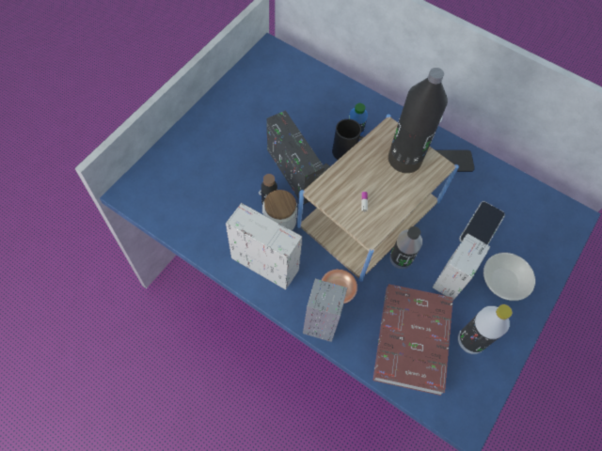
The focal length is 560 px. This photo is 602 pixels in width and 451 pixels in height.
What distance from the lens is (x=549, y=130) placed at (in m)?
1.57

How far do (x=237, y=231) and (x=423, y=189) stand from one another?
469 millimetres

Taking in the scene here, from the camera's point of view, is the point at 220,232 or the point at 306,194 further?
the point at 220,232

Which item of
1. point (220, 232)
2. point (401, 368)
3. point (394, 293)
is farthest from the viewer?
point (220, 232)

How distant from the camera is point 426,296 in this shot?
1416 millimetres

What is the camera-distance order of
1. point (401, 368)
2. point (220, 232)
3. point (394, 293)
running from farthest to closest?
1. point (220, 232)
2. point (394, 293)
3. point (401, 368)

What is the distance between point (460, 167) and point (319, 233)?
0.47 m

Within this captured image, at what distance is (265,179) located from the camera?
1.46m

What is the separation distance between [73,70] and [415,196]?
1.94 m

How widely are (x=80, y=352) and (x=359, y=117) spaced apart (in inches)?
51.20

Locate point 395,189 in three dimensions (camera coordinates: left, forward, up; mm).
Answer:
(-232, 1383, 89)

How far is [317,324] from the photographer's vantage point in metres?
1.30

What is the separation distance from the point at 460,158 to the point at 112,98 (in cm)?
165.1

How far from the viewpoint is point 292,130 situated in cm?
149.2

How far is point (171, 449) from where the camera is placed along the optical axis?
1.89 meters

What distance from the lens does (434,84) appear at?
3.799 feet

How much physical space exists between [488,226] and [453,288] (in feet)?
0.81

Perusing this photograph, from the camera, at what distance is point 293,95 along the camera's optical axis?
1.74 meters

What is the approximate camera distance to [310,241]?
1.51 meters

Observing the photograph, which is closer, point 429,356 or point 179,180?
point 429,356

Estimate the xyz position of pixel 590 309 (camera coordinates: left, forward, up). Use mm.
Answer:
(-1115, 2182, -325)

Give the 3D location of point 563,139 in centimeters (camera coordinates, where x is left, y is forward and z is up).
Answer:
(-72.8, 156.6, 23.8)
